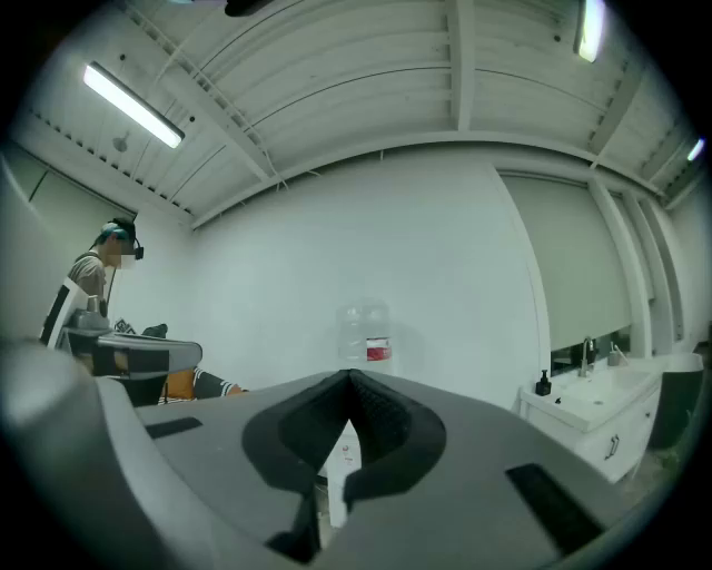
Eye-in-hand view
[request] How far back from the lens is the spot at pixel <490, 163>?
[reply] Maybe 100.8 cm.
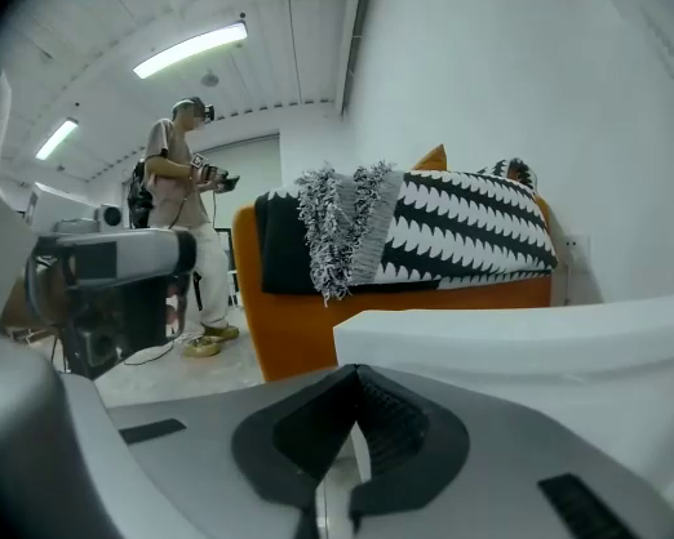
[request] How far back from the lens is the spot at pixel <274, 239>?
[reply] Maybe 26.0 cm.
